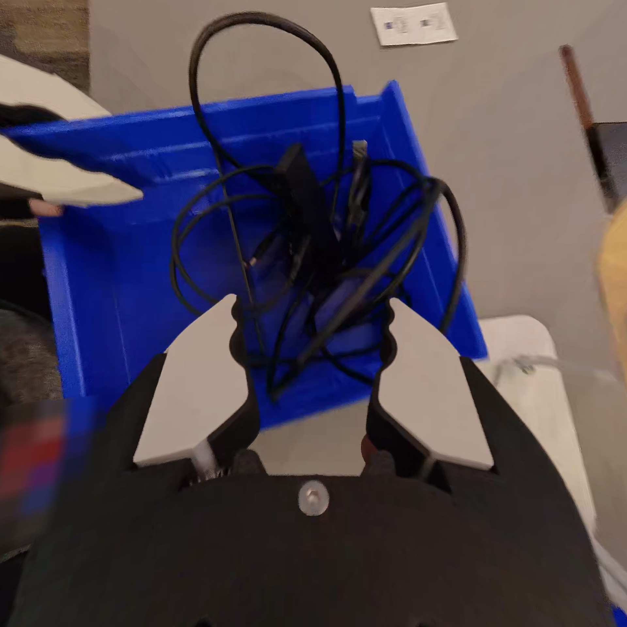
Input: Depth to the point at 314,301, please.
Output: 23.0 centimeters.
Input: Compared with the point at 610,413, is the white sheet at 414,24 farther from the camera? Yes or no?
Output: Yes.
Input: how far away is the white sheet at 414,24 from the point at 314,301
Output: 39.5 centimeters.
